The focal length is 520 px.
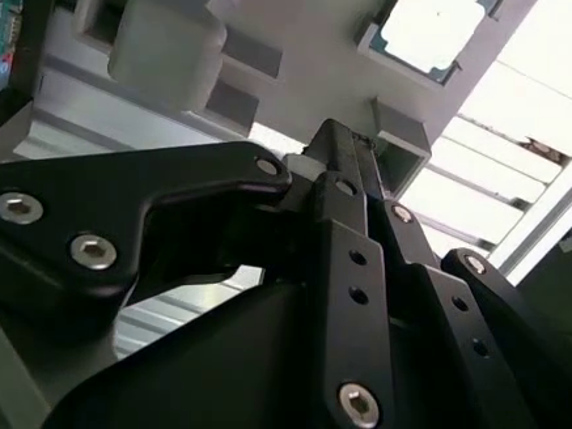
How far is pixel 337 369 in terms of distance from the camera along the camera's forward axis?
6.7 cm

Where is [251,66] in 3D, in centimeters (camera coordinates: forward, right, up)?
(25.7, -1.7, 7.5)

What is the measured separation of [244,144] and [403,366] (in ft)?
0.191

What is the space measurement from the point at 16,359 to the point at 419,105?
27.4cm

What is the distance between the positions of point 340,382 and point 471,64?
0.262 m

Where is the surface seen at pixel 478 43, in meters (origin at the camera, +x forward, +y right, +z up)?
(0.276, 0.107, 0.094)

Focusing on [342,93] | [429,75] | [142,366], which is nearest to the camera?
[142,366]

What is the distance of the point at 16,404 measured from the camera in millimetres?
69

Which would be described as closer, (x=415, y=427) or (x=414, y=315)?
(x=415, y=427)

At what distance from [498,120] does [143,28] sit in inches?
9.33

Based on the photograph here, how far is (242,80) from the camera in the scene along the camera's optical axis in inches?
11.74

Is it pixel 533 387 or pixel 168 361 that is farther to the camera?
pixel 533 387

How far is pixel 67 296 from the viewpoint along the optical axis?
67 millimetres

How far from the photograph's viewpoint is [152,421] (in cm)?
6.0

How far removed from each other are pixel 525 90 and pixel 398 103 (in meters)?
0.076

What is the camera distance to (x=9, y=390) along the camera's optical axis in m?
0.070

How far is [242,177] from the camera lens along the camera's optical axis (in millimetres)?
106

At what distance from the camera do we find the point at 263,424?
66 mm

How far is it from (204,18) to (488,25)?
18.4cm

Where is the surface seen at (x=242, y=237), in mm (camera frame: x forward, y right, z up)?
(111, -9, -5)

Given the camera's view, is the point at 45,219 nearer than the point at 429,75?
Yes

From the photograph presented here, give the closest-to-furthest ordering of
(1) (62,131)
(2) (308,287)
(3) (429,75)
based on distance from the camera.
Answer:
1. (2) (308,287)
2. (3) (429,75)
3. (1) (62,131)

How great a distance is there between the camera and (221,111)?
277 millimetres
